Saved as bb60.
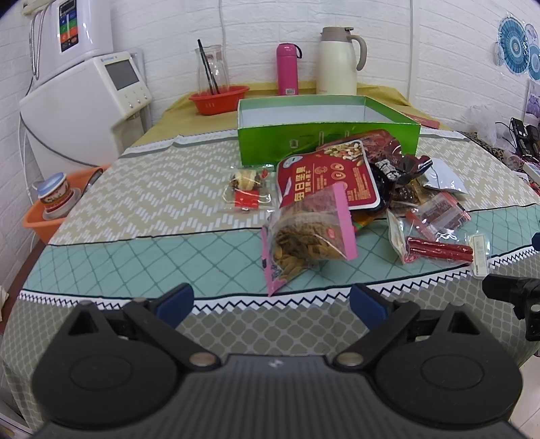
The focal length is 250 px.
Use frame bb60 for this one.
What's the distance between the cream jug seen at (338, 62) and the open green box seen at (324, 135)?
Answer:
Roughly 47.7 cm.
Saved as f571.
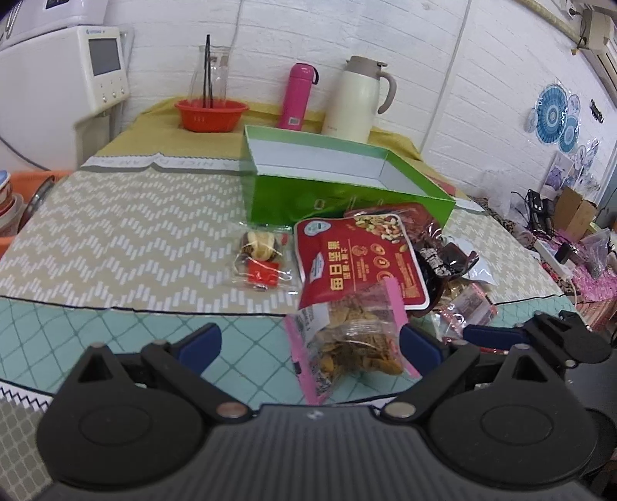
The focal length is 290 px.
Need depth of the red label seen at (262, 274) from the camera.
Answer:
24.6 cm.
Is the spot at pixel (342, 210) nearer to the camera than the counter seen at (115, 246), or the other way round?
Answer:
Closer: the counter seen at (115, 246)
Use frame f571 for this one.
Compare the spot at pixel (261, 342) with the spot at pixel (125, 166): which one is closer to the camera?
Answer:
the spot at pixel (261, 342)
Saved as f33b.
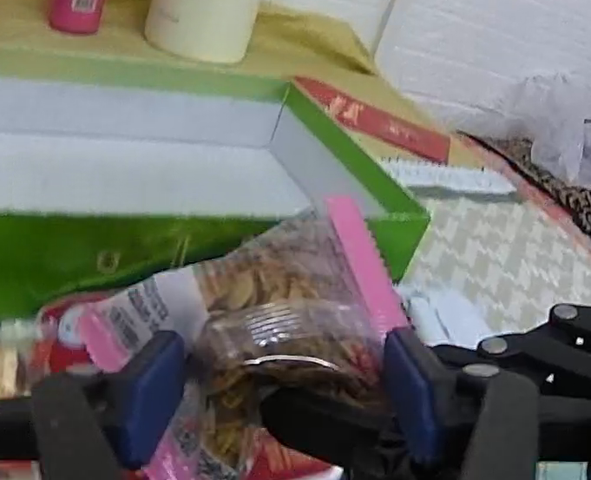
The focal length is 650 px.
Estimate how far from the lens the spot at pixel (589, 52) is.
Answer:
Looks like 118.0 cm.
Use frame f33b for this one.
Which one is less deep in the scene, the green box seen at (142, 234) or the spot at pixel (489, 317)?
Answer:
The green box seen at (142, 234) is the nearer one.
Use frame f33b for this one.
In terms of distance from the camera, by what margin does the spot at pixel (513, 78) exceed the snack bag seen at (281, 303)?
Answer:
Around 98.7 cm, I think.
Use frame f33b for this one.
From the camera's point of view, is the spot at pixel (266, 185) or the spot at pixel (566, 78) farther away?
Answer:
It would be the spot at pixel (566, 78).
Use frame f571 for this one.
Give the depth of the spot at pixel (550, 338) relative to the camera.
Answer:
The depth is 15.4 cm.
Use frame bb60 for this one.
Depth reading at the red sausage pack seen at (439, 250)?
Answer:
Roughly 20.7 cm from the viewpoint.
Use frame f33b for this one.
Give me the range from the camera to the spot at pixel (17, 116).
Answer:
Approximately 44.9 cm.
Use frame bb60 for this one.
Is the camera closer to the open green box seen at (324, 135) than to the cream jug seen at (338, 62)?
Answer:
Yes.
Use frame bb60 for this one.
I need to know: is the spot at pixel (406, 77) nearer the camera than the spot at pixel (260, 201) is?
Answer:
No.
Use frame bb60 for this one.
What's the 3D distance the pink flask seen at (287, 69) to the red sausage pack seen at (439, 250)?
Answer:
About 68.4 cm.
